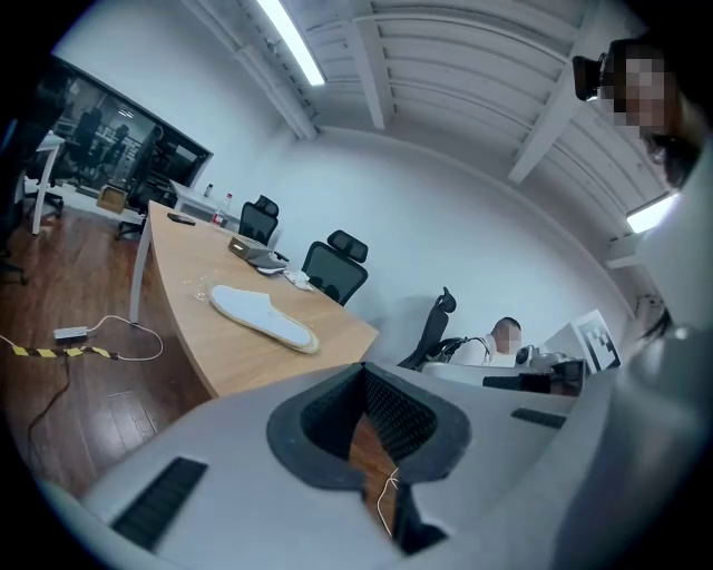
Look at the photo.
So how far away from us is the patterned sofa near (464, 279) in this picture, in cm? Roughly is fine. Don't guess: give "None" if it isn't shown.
None
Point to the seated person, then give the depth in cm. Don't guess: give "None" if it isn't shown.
(504, 337), 90 cm
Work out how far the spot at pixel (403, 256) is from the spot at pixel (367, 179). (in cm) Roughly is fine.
roughly 108 cm
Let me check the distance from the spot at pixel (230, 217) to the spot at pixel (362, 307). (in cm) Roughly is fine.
Estimated: 204 cm.
